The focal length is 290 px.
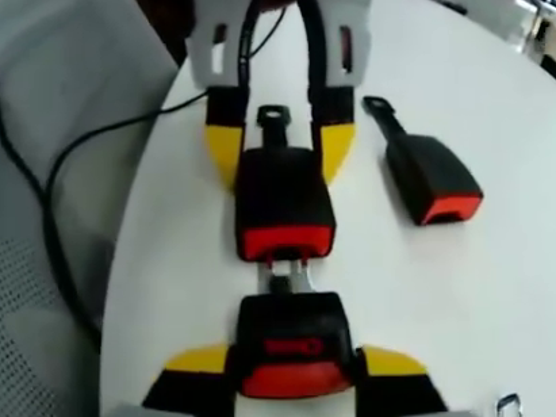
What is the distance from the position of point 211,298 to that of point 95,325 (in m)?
0.083

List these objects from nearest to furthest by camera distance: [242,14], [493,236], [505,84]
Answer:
[242,14]
[493,236]
[505,84]

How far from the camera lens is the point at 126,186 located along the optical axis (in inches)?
8.36

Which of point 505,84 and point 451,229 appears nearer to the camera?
point 451,229

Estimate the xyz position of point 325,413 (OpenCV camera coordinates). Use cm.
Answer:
(2.1, 9.4, 10.6)

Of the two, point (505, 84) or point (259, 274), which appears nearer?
point (259, 274)

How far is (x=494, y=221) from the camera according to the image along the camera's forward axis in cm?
17.7

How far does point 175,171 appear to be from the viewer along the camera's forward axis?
0.650ft

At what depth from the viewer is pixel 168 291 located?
0.143m

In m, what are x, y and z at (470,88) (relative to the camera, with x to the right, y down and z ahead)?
(0.281, -0.182, 0.327)

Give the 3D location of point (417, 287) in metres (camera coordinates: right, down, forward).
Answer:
(0.080, 0.045, 0.146)

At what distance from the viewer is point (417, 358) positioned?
12.1cm

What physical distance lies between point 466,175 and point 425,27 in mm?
638

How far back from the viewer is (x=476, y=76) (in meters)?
0.373

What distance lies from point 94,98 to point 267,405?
9.59 inches

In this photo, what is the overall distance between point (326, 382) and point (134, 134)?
0.244 metres

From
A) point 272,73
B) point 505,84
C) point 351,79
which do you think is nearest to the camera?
point 351,79

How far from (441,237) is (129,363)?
7.91 inches

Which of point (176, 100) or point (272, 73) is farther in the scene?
point (272, 73)

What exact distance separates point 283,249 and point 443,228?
0.373ft

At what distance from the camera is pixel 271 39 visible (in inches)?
14.72

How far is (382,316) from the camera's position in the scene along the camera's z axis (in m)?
0.136

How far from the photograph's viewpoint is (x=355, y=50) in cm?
13.2
